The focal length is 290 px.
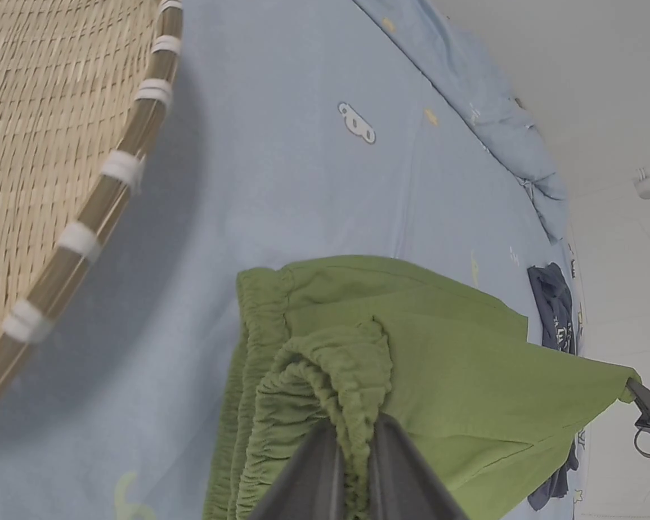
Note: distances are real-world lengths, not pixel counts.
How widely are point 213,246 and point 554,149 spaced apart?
1.876 metres

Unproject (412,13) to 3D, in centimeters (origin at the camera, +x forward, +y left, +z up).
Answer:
(41.7, -14.7, 44.8)

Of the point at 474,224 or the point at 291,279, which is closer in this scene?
the point at 291,279

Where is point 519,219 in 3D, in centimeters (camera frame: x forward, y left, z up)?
(57.9, -44.4, 9.7)

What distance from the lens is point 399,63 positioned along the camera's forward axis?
0.397 metres

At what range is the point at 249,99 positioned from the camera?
20.7 cm

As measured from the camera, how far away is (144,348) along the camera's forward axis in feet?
0.431

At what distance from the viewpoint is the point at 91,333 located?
0.386 feet

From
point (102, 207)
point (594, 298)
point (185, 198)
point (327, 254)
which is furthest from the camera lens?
point (594, 298)

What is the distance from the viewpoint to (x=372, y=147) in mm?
288

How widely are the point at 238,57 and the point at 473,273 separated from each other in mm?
360

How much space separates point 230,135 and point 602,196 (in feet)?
4.977

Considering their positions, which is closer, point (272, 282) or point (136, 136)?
point (136, 136)

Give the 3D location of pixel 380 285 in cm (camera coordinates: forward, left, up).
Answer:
(21.7, -4.2, -1.9)

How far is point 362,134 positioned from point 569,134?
1.801 m

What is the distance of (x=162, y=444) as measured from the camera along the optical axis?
0.400 ft

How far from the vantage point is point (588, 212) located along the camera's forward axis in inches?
38.50

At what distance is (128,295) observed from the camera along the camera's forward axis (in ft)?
0.435

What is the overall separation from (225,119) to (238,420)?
7.51 inches

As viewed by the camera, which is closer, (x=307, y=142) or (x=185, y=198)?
(x=185, y=198)

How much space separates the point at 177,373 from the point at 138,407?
0.027m

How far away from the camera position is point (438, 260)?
31.2 cm

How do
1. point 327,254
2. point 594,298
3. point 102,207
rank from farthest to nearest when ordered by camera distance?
point 594,298
point 327,254
point 102,207
